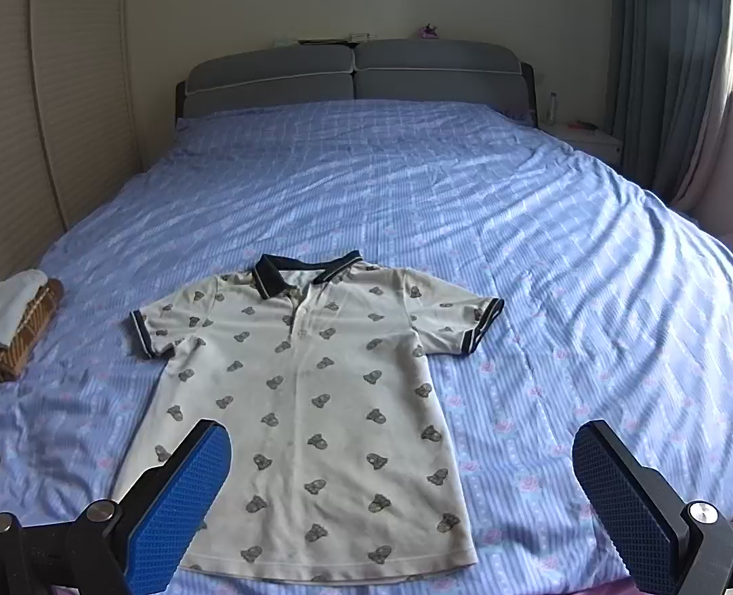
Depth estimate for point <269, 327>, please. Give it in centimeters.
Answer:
57.7
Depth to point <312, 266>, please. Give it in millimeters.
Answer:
689
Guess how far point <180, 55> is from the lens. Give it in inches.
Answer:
77.8
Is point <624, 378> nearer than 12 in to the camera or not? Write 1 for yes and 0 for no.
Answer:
0
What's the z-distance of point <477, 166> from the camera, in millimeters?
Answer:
1149
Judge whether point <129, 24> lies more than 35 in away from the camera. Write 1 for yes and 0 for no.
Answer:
1
